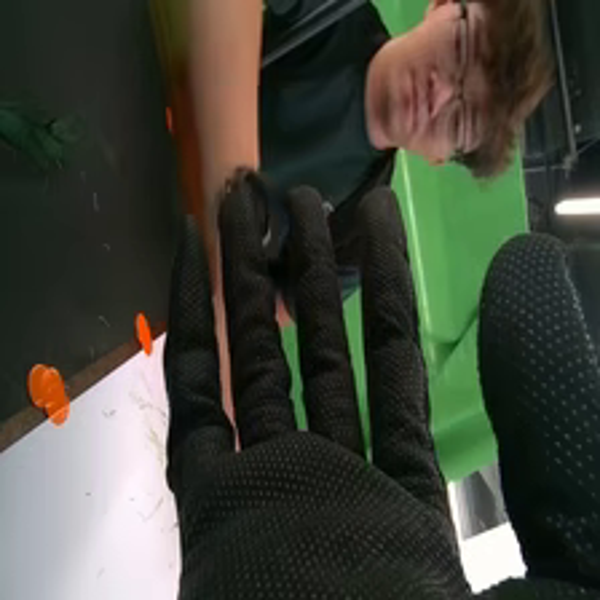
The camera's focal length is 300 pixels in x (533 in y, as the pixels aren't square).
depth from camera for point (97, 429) Somewhere near 7.2 in.
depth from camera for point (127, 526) Somewhere near 7.6 in.
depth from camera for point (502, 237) Somewhere near 51.5 in.
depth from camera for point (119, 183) Somewhere near 9.4 in.
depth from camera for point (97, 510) Somewhere near 6.8 in.
